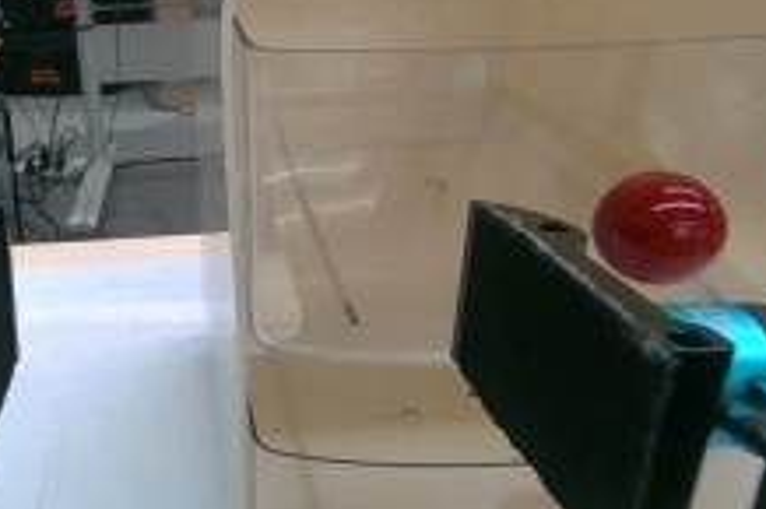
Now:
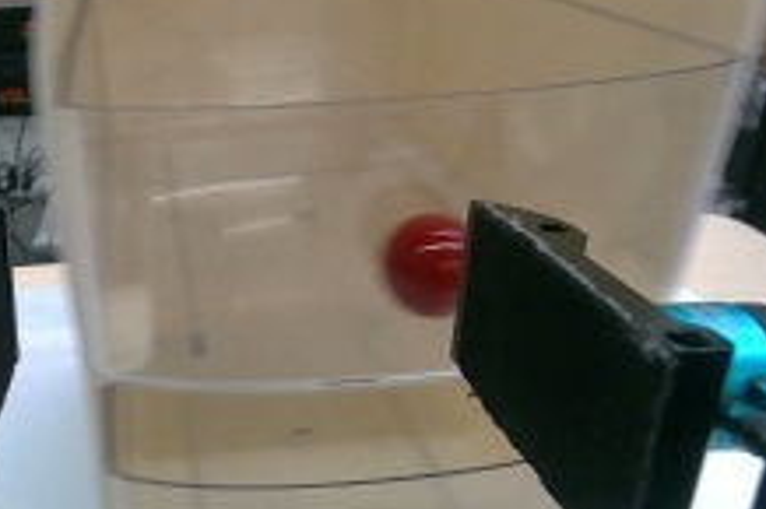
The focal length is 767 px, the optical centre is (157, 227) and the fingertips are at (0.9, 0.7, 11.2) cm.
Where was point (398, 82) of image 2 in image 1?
[518, 51]
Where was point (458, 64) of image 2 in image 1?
[592, 31]
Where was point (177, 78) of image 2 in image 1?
[318, 38]
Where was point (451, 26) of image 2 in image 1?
out of view
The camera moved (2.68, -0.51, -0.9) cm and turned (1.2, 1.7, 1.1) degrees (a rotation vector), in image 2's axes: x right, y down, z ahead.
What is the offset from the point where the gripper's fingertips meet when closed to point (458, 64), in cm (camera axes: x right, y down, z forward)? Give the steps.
Same point in image 1: (592, 31)
Lens distortion: small
With the camera's turn undone = (592, 31) rotated by (-1.2, -1.7, -1.1) degrees = (557, 43)
Parallax in x = 557 - 458 = 99 px
Pixels from centre = 557 - 157 = 400 px
Depth = (focal length · move right - pixels from centre · move ahead) / parallax = (767 · 2.68 - 400 · (-0.9)) / 99 = (2055.56 - (-360)) / 99 = 2415.56 / 99 = 24.4 cm
Right of the camera = (x - centre x) · depth / focal length = (458 - 157) · 24.4 / 767 = 9.6 cm
Down from the camera = (y - centre y) · depth / focal length = (64 - 227) · 24.4 / 767 = -5.2 cm
From the fingertips = (right, down, depth) - fingertips = (9.6, -5.2, 24.4) - (0.9, 0.7, 11.2) = (8.7, -5.9, 13.2) cm
Would closing now pinch that exact spot? no
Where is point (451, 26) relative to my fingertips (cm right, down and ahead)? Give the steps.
Same point in image 1: out of view, so can't triangulate
Depth ≈ 25.2 cm
Right of the camera = (x - centre x) · depth / focal length = (451 - 157) · 25.2 / 767 = 9.7 cm
Down from the camera = (y - centre y) · depth / focal length = (26 - 227) · 25.2 / 767 = -6.6 cm
From the fingertips = (right, down, depth) - fingertips = (9.7, -6.6, 25.2) - (0.9, 0.7, 11.2) = (8.8, -7.3, 14.0) cm
Would closing now pinch that exact spot? no
